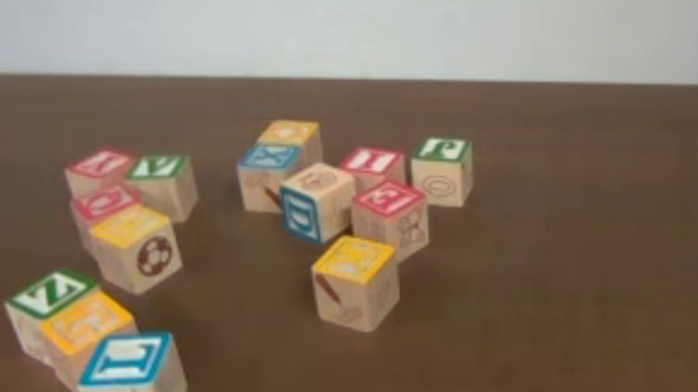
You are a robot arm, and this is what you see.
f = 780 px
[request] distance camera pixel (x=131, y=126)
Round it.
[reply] Around 61 cm.
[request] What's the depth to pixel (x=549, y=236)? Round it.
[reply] It's about 42 cm away.
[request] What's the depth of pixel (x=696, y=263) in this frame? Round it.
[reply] It's 39 cm away.
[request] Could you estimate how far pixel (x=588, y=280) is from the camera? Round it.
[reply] It's 39 cm away.
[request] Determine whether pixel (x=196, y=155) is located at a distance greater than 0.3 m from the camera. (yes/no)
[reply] Yes
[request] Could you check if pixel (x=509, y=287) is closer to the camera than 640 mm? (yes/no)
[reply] Yes
